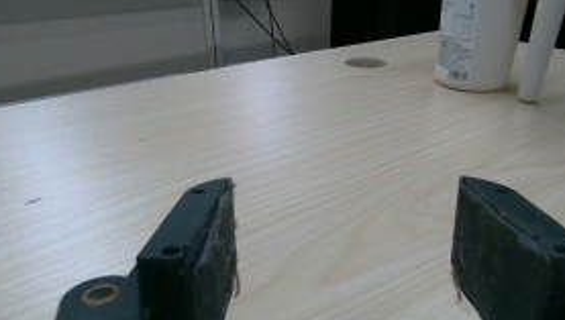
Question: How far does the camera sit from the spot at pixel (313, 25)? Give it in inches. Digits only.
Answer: 73

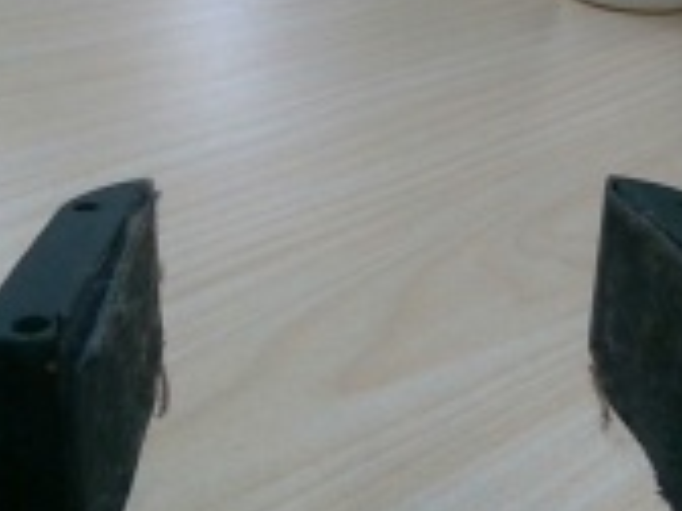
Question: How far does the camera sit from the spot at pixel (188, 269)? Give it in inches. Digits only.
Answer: 9

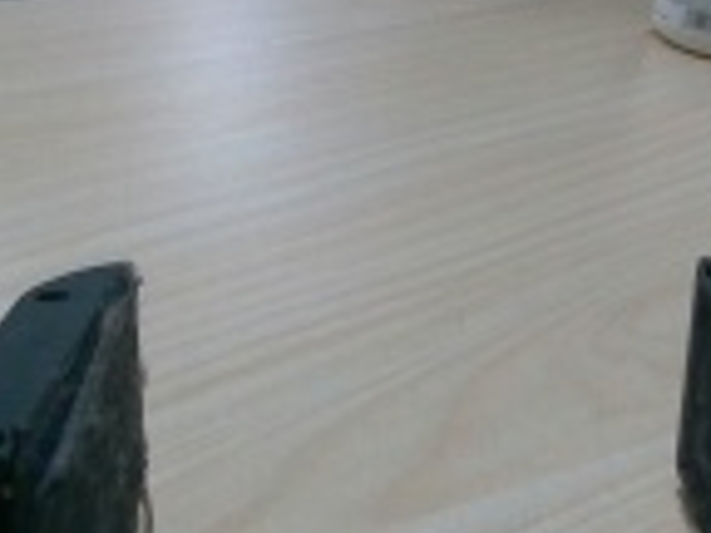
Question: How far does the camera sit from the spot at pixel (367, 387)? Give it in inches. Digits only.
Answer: 9

